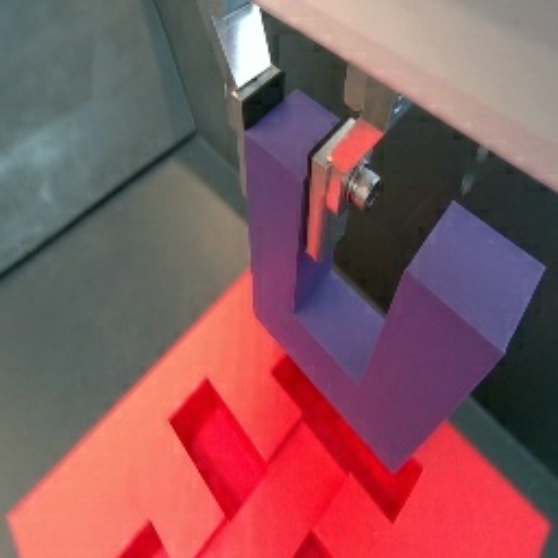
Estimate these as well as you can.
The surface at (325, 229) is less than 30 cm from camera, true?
Yes.

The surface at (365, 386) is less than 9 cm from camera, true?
No.

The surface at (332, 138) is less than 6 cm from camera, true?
No.

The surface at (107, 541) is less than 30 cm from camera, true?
Yes.

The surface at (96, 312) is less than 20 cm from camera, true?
No.

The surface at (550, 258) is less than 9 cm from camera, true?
No.

